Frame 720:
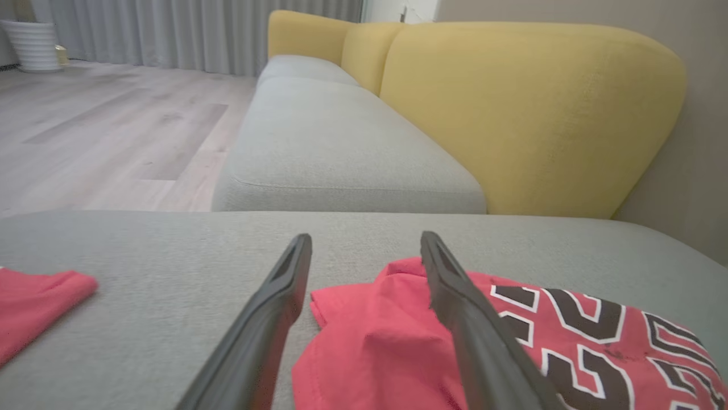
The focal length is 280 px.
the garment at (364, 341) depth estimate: 5.9 inches.
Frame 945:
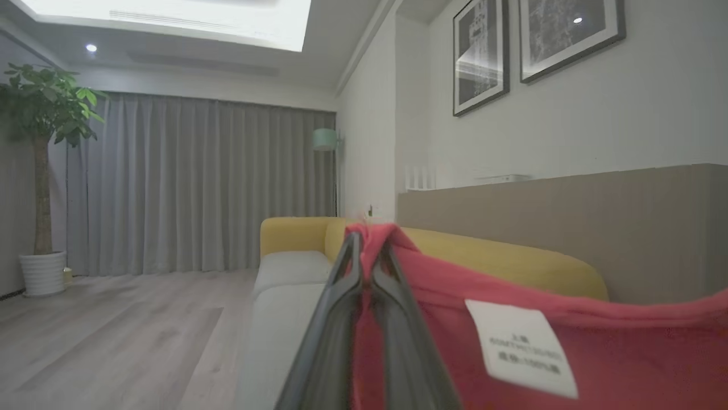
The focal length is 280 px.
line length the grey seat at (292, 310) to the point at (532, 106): 54.5 inches.
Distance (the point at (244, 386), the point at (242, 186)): 126.0 inches.
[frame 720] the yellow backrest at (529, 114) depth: 22.1 inches.
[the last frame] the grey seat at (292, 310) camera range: 45.3 inches.
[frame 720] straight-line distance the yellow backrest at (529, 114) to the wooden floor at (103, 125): 75.7 inches.
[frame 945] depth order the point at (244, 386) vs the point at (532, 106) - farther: The point at (532, 106).
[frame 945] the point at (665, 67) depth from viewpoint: 30.7 inches.
